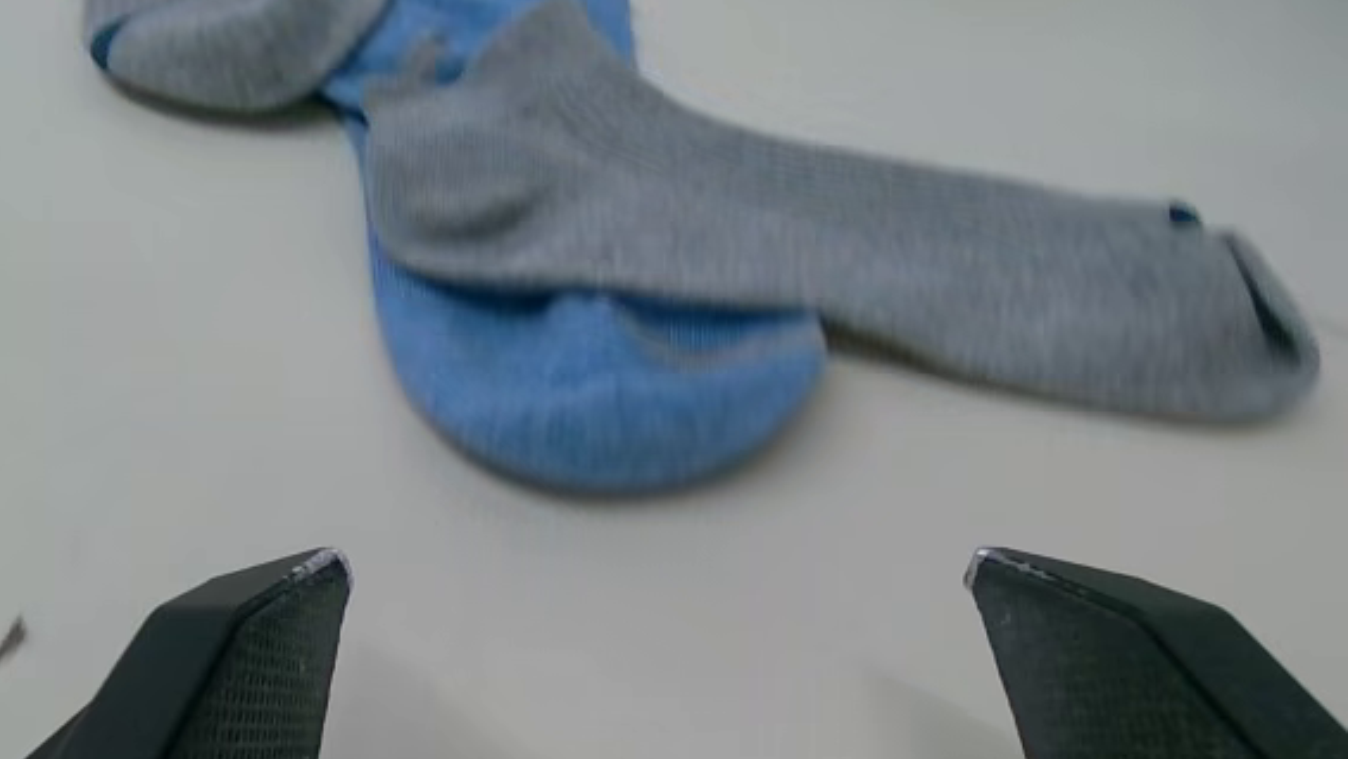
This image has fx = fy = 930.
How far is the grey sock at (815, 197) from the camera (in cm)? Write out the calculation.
Real size ≈ 20.2 cm
Edge pixels: (370, 112), (1283, 287)
Apparent size = sqrt((1283 - 370)^2 + (287 - 112)^2) = 930 px
Distance from the camera = focal length * real size / apparent size = 930 * 20.2 / 930 = 20.2 cm
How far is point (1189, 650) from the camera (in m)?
0.071
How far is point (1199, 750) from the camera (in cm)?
6.6
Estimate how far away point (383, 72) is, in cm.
21.8
